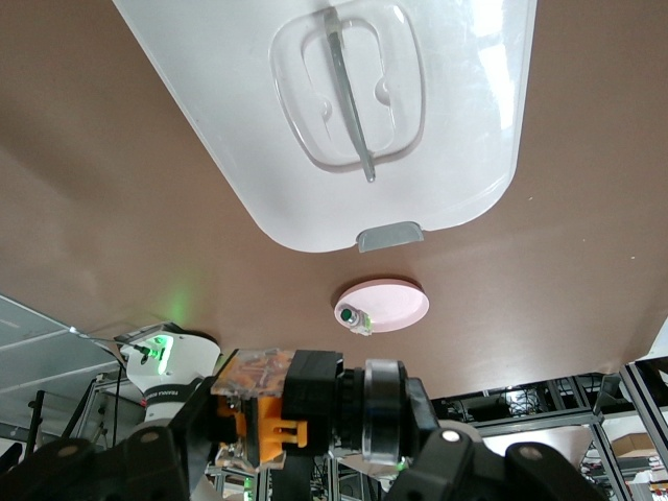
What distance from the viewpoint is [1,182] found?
51.8cm

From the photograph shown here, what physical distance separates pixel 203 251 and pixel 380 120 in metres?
0.437

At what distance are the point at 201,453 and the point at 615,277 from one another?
2.780 feet

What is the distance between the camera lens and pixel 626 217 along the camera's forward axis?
0.620 meters

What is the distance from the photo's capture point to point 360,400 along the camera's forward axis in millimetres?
134

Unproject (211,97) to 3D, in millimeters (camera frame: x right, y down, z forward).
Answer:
(-86, -107, 275)

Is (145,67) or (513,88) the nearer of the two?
(513,88)

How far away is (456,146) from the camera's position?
0.316 m

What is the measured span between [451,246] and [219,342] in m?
0.554

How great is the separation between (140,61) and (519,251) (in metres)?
0.605

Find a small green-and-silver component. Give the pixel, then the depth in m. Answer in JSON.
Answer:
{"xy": [353, 313], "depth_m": 0.793}

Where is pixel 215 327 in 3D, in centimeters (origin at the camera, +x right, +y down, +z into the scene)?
(-25.5, 15.1, 84.7)

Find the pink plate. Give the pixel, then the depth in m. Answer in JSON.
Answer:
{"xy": [381, 304], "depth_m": 0.782}

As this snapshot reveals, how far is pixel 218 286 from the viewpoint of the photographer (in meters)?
0.725

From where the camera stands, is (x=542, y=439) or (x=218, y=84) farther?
(x=542, y=439)

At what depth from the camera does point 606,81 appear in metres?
0.439

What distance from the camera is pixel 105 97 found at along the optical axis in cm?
43.3

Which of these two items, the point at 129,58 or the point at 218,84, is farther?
the point at 129,58

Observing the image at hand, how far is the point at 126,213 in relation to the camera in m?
0.571
